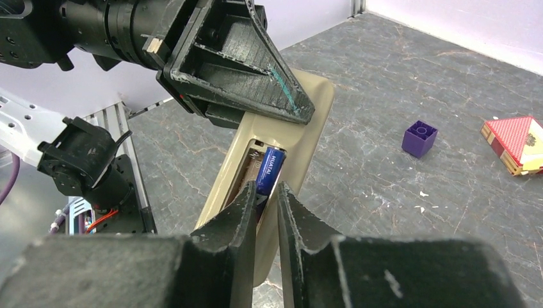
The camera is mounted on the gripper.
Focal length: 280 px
Q: how far r the fingers from the dark blue battery at (270, 168)
A: 10 millimeters.
Q: Estimate the straight-line distance from the gripper tips to the remote control at (316, 115).
A: 51 millimeters.
